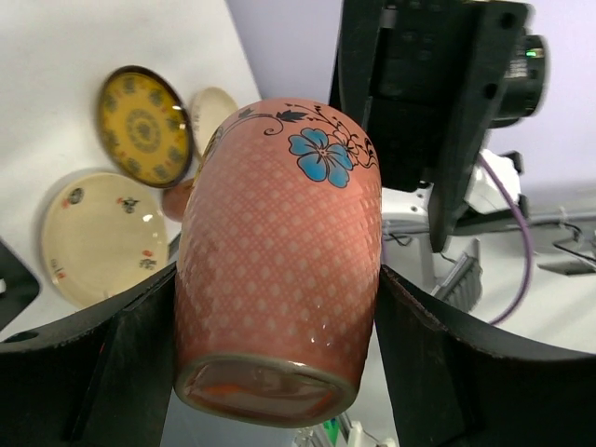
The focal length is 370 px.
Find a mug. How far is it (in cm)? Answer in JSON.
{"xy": [280, 258], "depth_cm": 9.8}
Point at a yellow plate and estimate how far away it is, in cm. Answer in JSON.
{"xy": [145, 130], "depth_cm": 46.1}
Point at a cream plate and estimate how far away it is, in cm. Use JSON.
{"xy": [104, 237], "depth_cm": 39.6}
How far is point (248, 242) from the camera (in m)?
0.101
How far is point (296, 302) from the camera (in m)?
0.093
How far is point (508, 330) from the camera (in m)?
0.952
